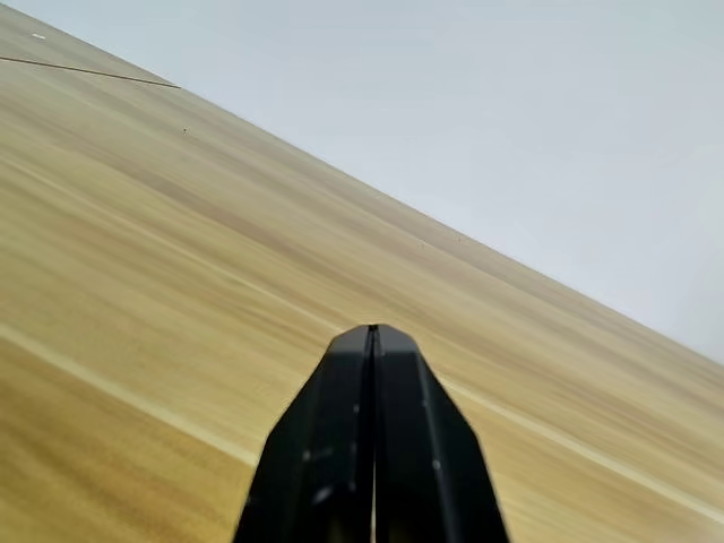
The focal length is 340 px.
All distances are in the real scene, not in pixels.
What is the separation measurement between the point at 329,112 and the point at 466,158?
0.235 meters

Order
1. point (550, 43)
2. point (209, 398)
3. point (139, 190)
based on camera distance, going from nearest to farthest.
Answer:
point (209, 398) < point (139, 190) < point (550, 43)

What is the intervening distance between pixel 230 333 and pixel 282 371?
0.041 meters

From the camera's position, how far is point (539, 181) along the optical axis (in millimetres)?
555

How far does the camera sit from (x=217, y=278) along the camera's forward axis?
0.802 feet

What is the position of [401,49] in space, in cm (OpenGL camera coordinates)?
(4.9, 36.1, -50.2)

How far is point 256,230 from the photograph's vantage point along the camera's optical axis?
32.5cm

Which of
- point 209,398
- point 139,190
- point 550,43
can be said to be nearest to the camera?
point 209,398

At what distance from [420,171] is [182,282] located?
45.7cm

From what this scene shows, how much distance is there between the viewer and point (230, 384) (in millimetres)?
180

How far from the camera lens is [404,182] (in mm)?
598

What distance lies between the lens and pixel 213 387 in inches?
6.87

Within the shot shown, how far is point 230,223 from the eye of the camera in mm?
313

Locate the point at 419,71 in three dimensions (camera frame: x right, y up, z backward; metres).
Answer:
(0.077, 0.335, -0.511)

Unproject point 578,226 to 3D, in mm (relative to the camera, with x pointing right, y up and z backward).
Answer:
(367, 121, -596)

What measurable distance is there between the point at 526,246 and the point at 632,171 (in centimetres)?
18.6

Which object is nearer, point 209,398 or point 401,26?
point 209,398

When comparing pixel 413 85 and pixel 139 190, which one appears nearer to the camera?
pixel 139 190

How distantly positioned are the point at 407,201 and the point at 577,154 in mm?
269

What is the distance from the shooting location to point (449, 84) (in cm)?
51.1

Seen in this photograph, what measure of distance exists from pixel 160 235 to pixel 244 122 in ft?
1.399

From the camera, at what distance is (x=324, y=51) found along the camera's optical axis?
51.9 centimetres

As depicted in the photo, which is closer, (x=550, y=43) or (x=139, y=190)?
(x=139, y=190)
